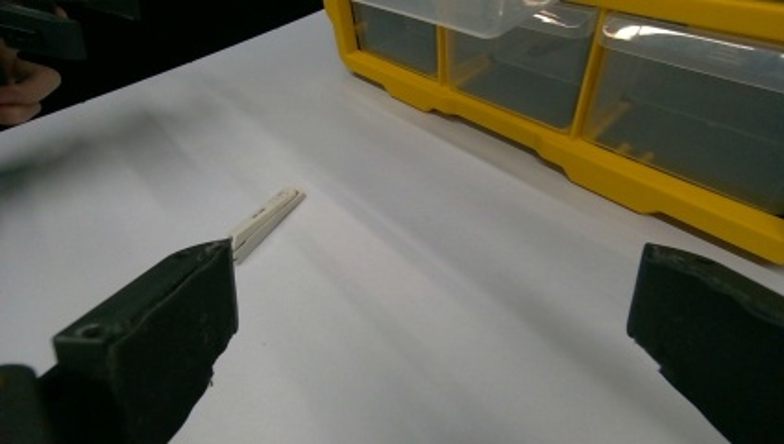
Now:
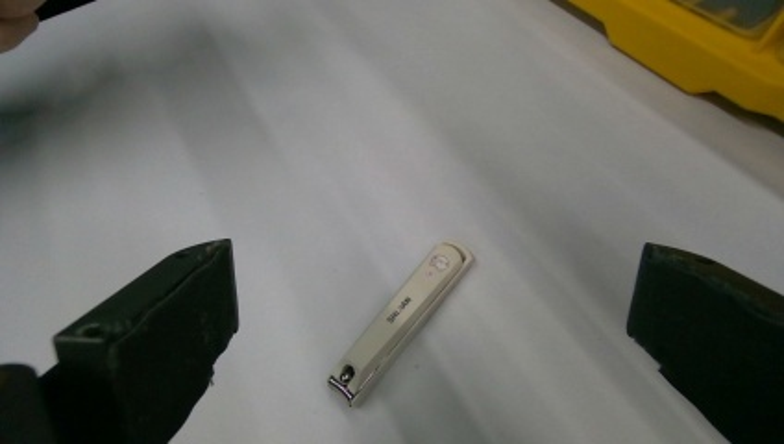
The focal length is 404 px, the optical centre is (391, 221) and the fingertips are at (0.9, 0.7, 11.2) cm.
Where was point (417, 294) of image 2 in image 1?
[267, 207]
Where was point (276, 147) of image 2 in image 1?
[199, 167]
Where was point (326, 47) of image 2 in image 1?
[228, 115]
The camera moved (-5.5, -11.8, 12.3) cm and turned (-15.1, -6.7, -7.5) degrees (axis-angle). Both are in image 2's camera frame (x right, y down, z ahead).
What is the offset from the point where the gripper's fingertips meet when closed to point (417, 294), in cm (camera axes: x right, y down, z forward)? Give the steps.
Match in image 1: (267, 207)
Lens distortion: small
Corrected for the turn = (267, 207) rotated by (15.1, 6.7, 7.5) degrees = (322, 85)
Disparity in y = 85 - 294 = -209 px
Pixels from centre = 85 - 221 = -136 px
Depth = (focal length * move down - pixels from centre * move ahead) / disparity = (404 * (-11.8) - (-136) * 12.3) / (-209) = (-4767.2 - (-1672.8)) / (-209) = -3094.4 / (-209) = 14.8 cm
Right of the camera = (x - centre x) * depth / focal length = (417 - 391) * 14.8 / 404 = 1.0 cm
Down from the camera = (y - centre y) * depth / focal length = (294 - 221) * 14.8 / 404 = 2.7 cm
From the fingertips = (right, down, depth) - fingertips = (1.0, 2.7, 14.8) - (0.9, 0.7, 11.2) = (0.1, 2.0, 3.6) cm
Between the fingers? no
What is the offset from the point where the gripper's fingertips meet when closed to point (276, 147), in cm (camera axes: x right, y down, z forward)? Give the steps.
Match in image 1: (199, 167)
Lens distortion: small
Corrected for the turn = (199, 167) rotated by (15.1, 6.7, 7.5) degrees = (257, 34)
Disparity in y = 34 - 147 = -113 px
Pixels from centre = 34 - 221 = -187 px
Depth = (focal length * move down - pixels from centre * move ahead) / disparity = (404 * (-11.8) - (-187) * 12.3) / (-113) = (-4767.2 - (-2300.1)) / (-113) = -2467.1 / (-113) = 21.8 cm
Right of the camera = (x - centre x) * depth / focal length = (276 - 391) * 21.8 / 404 = -6.2 cm
Down from the camera = (y - centre y) * depth / focal length = (147 - 221) * 21.8 / 404 = -4.0 cm
From the fingertips = (right, down, depth) - fingertips = (-6.2, -4.0, 21.8) - (0.9, 0.7, 11.2) = (-7.1, -4.7, 10.6) cm
Between the fingers? no
